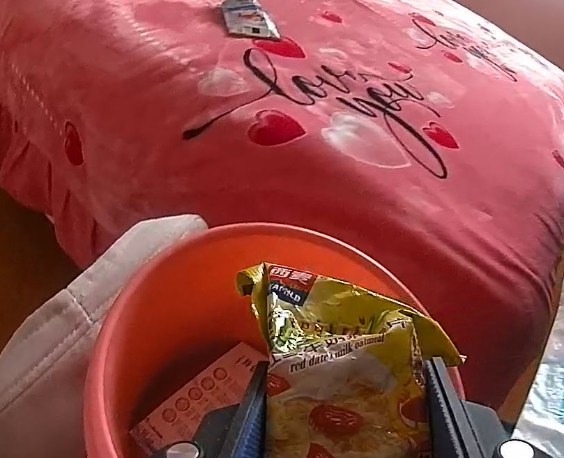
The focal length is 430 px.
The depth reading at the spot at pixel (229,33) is 591 millimeters.
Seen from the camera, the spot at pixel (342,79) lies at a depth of 572 millimeters.
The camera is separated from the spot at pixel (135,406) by 304 millimeters.
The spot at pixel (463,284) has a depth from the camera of 340 millimeters.
